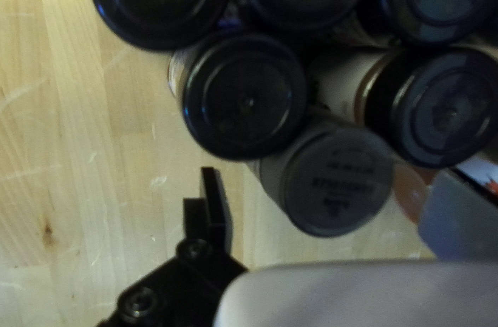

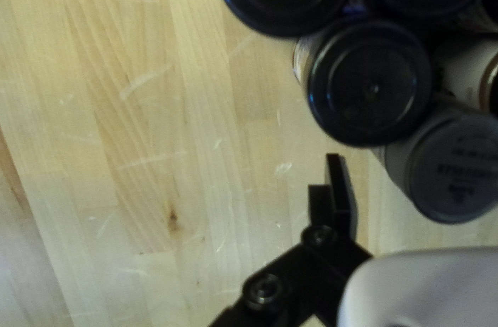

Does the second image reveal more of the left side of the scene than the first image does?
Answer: yes
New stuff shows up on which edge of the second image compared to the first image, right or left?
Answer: left
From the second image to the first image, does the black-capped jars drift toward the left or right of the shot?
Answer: left
